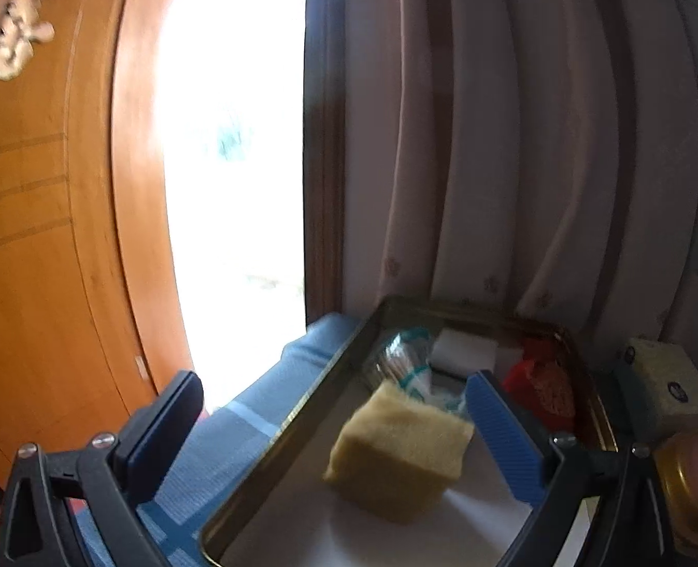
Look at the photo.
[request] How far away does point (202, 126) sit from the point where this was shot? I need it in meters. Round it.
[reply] Around 0.98 m
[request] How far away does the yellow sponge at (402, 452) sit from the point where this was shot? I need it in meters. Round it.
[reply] Around 0.12 m
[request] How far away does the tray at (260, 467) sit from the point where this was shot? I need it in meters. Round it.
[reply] Around 0.13 m
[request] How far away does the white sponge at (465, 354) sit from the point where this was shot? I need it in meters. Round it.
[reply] Around 0.24 m
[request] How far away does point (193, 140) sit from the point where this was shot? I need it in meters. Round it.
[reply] Around 0.97 m
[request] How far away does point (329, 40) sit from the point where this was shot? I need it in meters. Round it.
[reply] Around 0.31 m
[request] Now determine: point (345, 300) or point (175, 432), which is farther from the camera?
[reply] Point (345, 300)
